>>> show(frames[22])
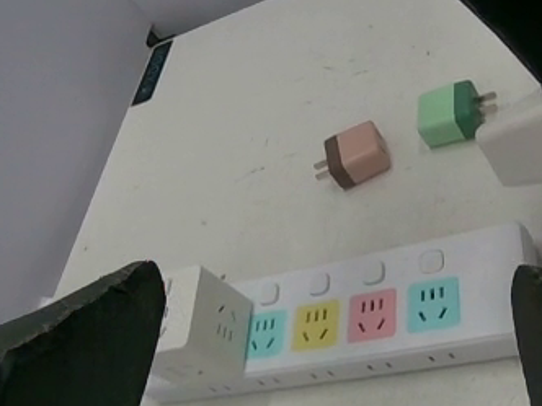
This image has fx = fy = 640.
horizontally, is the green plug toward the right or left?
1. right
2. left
1.
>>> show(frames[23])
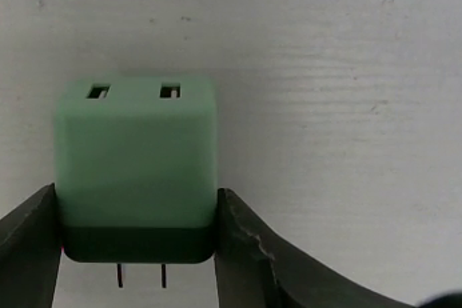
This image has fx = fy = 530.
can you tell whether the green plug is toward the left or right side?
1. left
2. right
1.
